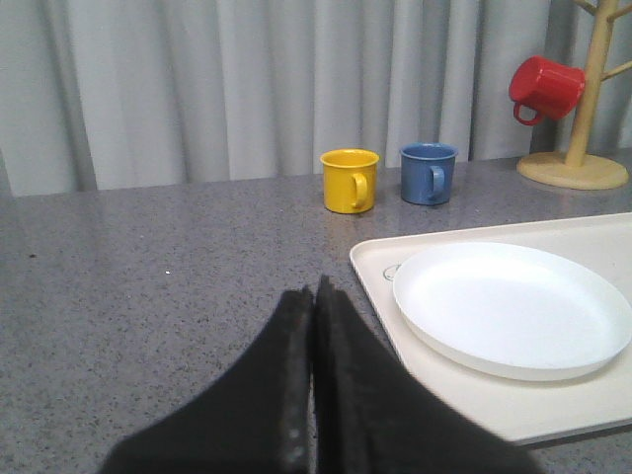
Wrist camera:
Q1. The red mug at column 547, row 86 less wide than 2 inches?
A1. no

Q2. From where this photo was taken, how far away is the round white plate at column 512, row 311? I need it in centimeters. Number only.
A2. 42.2

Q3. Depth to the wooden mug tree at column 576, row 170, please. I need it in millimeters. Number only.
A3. 735

